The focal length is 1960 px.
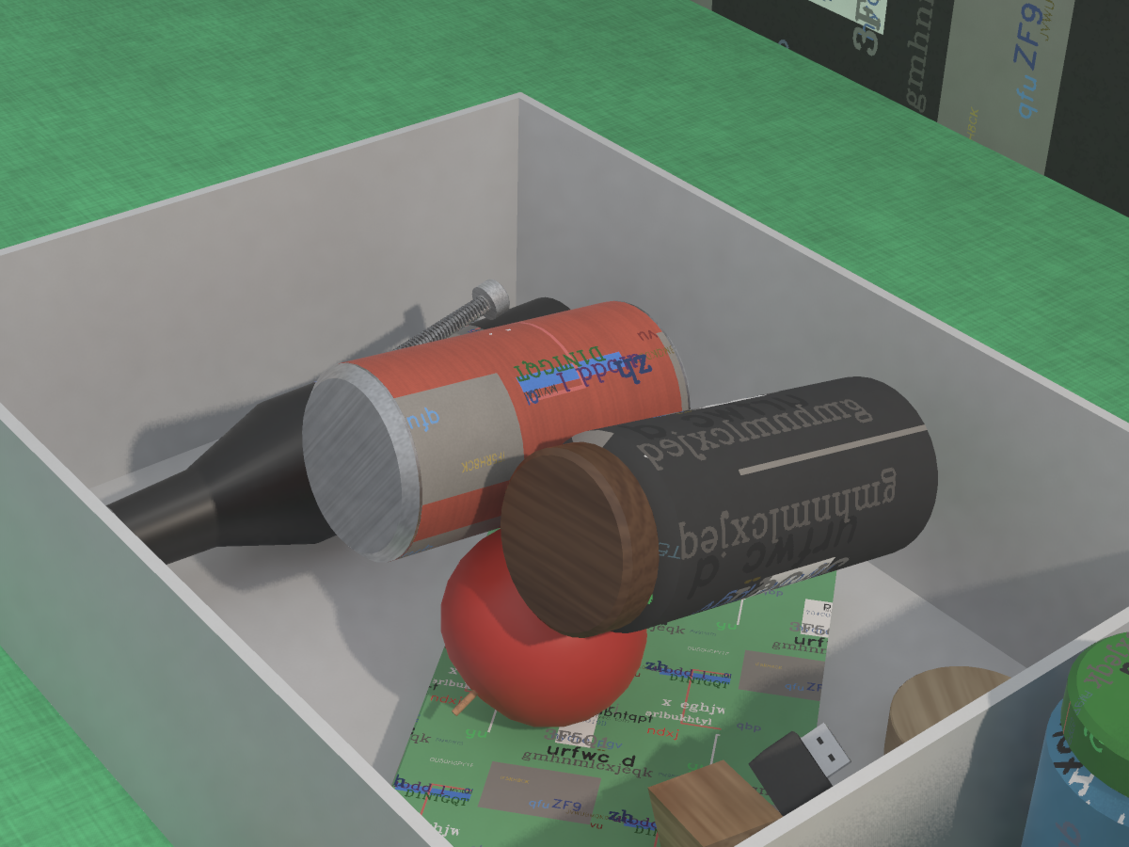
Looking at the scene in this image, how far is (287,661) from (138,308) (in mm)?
163

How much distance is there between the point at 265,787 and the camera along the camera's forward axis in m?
0.57

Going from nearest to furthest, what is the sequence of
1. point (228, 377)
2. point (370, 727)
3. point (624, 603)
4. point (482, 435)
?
1. point (624, 603)
2. point (482, 435)
3. point (370, 727)
4. point (228, 377)

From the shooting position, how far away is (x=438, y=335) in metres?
0.79

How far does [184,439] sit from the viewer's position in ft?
2.74

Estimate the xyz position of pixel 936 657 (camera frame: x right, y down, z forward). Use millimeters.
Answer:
(140, 88, 738)

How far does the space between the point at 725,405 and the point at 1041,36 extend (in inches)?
20.10

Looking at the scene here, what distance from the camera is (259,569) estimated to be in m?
0.77

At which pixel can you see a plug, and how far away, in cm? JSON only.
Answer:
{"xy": [799, 767], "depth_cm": 58.6}

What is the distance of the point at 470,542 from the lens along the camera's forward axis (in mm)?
790

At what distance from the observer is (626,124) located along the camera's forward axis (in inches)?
44.59

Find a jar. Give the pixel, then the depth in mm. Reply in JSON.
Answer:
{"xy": [715, 504], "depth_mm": 596}

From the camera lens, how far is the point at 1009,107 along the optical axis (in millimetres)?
1096

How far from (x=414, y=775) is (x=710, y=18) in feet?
2.42

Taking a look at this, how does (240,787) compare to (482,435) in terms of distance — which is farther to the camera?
(482,435)

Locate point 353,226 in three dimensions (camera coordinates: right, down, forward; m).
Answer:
(-0.091, -0.084, 0.842)

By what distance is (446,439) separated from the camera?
61.5cm

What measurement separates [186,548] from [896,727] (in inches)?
10.63

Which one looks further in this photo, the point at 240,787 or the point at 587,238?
the point at 587,238
